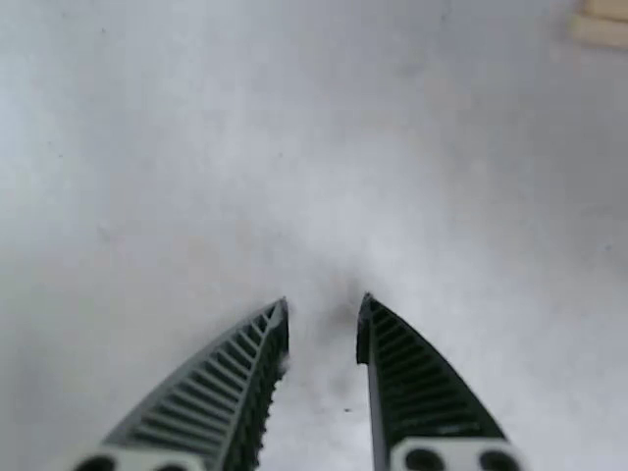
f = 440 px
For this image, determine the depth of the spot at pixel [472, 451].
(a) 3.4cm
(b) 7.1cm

b

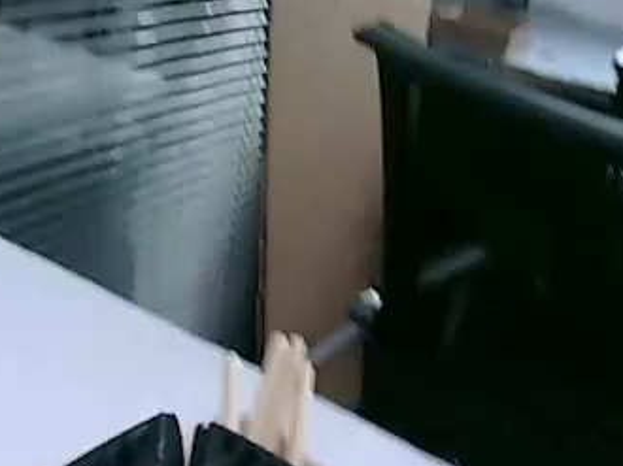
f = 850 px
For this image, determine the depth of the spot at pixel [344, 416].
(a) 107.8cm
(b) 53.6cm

b

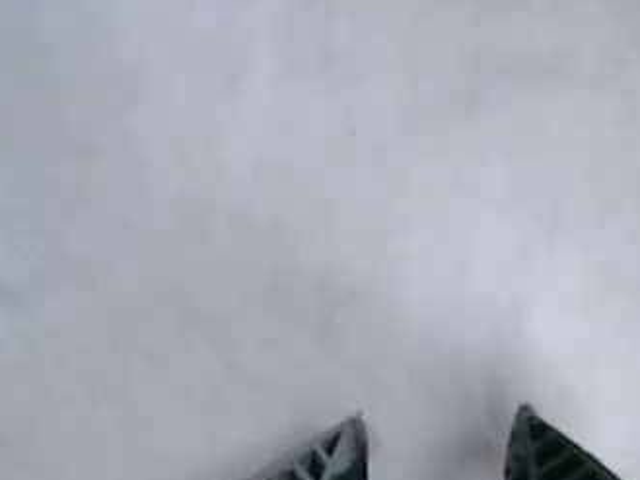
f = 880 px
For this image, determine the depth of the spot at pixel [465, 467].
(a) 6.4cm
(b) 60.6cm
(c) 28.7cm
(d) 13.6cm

d

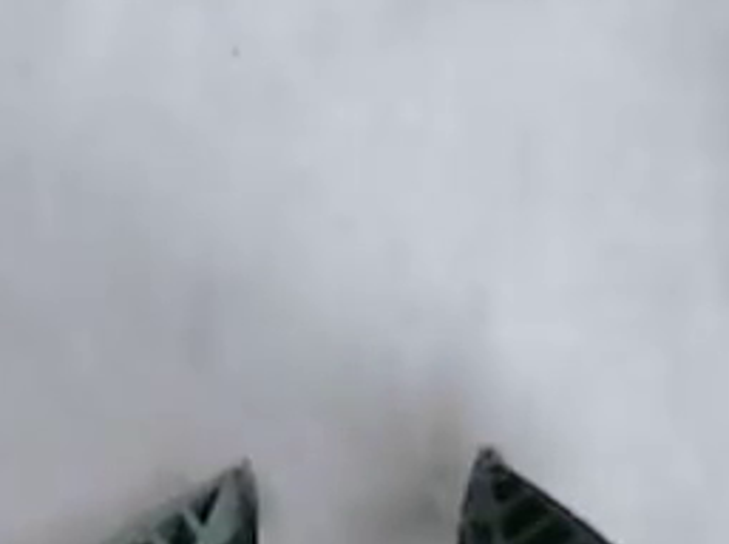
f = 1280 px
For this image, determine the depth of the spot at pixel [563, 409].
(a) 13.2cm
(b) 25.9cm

a

